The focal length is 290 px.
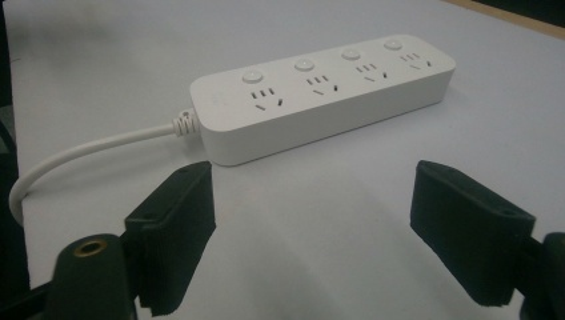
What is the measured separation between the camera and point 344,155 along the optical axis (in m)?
0.199

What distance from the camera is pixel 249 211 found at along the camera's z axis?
16.9 cm

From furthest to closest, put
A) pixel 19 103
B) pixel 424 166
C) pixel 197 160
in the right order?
pixel 19 103, pixel 197 160, pixel 424 166

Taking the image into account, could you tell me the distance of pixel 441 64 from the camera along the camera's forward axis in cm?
21.8

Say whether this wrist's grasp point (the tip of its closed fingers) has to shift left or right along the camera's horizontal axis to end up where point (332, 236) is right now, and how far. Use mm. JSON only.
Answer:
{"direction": "right", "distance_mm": 19}

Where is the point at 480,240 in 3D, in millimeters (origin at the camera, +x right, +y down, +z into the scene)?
(48, 19, 70)

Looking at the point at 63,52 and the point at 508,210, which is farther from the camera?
the point at 63,52

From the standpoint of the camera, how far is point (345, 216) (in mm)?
166

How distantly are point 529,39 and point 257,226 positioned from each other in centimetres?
36.5

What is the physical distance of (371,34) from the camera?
0.328 metres

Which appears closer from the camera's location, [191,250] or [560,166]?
[191,250]

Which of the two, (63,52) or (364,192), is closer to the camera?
(364,192)

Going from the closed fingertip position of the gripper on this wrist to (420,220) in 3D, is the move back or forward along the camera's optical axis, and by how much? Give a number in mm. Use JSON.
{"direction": "back", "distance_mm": 19}

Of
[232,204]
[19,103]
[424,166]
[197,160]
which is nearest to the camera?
[424,166]

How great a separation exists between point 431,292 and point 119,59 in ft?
1.078

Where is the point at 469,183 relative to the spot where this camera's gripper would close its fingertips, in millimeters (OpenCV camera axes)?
(43, -2, -32)

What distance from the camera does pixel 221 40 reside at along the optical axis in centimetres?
32.0

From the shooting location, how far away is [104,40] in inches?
12.70

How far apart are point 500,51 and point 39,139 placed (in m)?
0.425

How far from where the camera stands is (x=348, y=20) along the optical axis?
0.354 metres

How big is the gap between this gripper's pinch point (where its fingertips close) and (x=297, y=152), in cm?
9.0

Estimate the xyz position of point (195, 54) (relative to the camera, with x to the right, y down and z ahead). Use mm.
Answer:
(-89, -111, 299)

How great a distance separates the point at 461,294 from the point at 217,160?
0.497 ft

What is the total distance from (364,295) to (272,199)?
0.071 meters

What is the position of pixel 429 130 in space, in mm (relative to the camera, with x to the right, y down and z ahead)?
(111, -23, 216)

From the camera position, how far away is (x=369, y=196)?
175mm

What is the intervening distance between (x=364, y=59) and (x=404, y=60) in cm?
3.1
